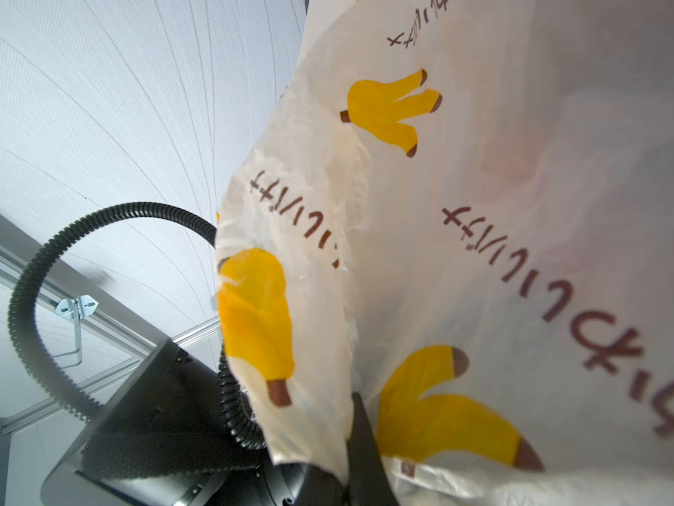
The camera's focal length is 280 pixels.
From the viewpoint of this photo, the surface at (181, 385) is 15cm away.
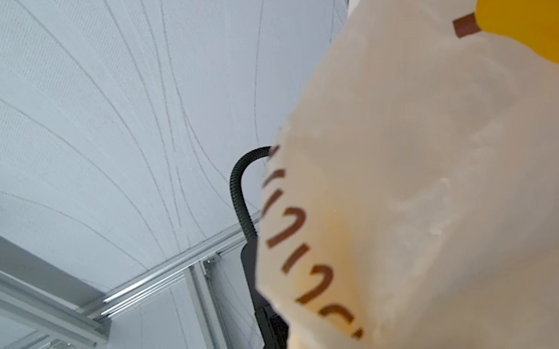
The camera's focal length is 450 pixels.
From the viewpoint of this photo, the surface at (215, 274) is 96cm away.
